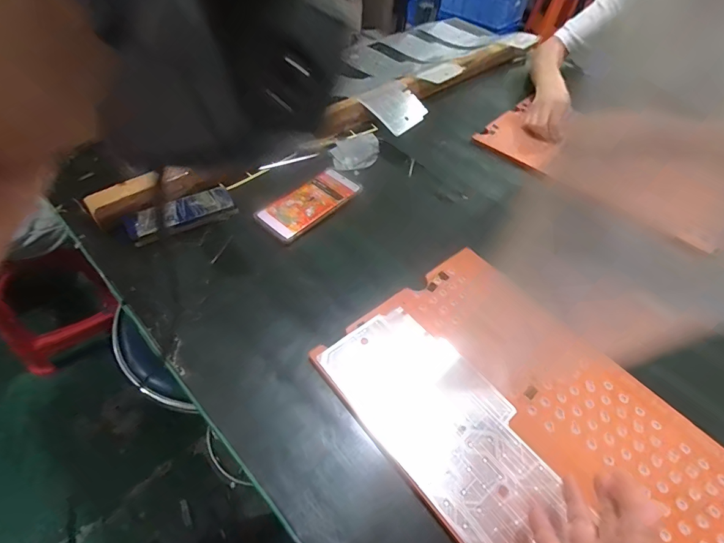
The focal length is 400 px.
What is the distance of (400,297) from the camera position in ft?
1.66

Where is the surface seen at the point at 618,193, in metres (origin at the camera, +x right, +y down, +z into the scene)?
(0.754, -0.228, 1.152)

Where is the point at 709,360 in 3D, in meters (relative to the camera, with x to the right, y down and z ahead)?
(0.423, 0.108, 0.477)

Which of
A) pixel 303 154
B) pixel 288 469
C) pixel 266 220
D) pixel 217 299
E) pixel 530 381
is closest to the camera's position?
pixel 288 469

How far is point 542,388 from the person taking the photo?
1.444 ft

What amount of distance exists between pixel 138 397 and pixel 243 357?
3.358 ft

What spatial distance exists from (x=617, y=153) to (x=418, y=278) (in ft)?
3.10

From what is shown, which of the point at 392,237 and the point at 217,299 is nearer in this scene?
the point at 217,299

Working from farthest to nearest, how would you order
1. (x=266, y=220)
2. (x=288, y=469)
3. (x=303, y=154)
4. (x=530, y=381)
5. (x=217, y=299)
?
1. (x=303, y=154)
2. (x=266, y=220)
3. (x=217, y=299)
4. (x=530, y=381)
5. (x=288, y=469)

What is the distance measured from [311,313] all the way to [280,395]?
0.10 meters

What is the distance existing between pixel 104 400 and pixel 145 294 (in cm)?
97.3

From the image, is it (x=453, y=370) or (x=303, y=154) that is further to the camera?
(x=303, y=154)

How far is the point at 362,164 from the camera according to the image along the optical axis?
0.70m

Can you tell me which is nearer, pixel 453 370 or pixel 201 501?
pixel 453 370

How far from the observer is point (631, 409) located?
431 mm

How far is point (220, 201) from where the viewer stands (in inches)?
23.06

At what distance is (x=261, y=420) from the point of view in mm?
414

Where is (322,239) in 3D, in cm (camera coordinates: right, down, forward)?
(-5.6, -4.5, 55.9)

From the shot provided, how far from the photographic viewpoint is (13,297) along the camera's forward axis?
1254 mm

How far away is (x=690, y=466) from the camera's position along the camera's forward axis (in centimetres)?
39.4

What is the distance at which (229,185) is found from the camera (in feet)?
2.10

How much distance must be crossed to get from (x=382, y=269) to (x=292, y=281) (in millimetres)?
120

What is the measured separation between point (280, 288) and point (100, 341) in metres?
0.98
